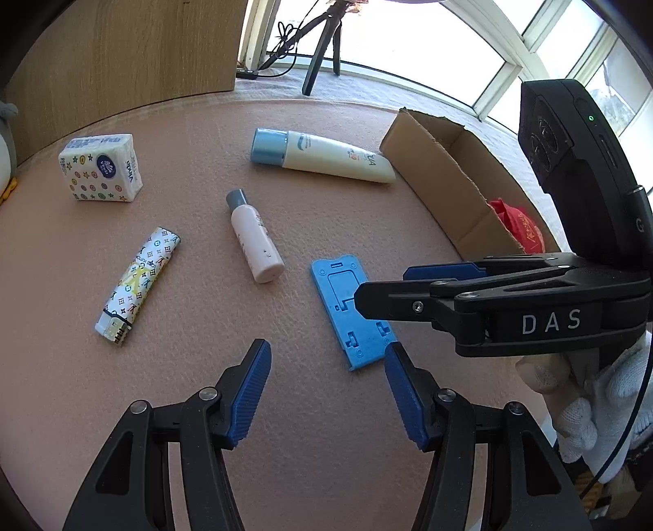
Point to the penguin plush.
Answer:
(6, 155)

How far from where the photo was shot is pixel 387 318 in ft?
0.393

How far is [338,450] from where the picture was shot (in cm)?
12.2

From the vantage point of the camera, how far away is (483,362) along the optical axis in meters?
0.182

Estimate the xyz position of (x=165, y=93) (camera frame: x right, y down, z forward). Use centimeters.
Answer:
(-21.9, -24.9, 21.5)

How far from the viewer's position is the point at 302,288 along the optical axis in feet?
0.535

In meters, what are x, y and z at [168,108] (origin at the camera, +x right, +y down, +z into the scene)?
(-0.204, -0.216, 0.217)

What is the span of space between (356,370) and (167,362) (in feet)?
0.373

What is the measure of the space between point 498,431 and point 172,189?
245 mm

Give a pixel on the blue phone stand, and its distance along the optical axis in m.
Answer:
[347,311], 0.159 m

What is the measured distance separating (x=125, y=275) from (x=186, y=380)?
74mm

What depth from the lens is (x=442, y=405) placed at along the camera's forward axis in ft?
0.223

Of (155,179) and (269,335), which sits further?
(155,179)

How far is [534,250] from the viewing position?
0.216 metres

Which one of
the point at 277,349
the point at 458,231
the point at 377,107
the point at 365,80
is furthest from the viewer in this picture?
the point at 365,80

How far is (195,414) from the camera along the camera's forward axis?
0.062m

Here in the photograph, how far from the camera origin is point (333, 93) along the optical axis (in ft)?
1.137

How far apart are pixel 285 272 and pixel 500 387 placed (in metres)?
0.214

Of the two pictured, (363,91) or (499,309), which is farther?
(363,91)
